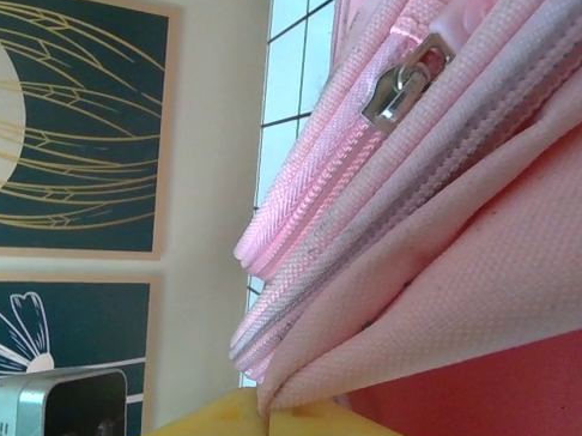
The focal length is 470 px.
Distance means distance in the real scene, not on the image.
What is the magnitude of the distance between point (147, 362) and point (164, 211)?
0.686 feet

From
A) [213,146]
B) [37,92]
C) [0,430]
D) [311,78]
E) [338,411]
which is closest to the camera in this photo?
[338,411]

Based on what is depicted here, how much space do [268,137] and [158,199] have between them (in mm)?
173

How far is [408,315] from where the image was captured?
8.1cm

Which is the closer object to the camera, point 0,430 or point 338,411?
point 338,411

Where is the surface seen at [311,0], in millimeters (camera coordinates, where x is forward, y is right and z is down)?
(479, 20, -215)

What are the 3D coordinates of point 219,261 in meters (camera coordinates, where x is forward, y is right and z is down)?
(0.651, -0.099, 0.061)

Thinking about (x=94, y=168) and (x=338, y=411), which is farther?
(x=94, y=168)

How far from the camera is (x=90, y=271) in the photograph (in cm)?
59.0

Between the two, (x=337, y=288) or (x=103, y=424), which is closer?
(x=337, y=288)

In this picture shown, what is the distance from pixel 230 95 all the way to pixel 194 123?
6.3 centimetres

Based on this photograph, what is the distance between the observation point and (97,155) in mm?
583

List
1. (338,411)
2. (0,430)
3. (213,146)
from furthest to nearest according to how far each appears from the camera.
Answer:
(213,146) > (0,430) > (338,411)

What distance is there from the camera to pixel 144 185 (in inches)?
23.94

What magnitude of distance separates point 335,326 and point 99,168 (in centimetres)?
56.7

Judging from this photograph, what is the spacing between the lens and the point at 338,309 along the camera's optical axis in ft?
0.277

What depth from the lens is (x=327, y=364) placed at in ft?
0.268

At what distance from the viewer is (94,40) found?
573mm

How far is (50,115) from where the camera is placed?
21.99 inches

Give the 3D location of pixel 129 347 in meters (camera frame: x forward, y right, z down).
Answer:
(0.618, -0.218, 0.176)

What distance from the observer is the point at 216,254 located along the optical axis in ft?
2.127

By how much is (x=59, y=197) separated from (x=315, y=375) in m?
0.571

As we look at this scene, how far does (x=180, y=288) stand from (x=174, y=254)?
47 mm
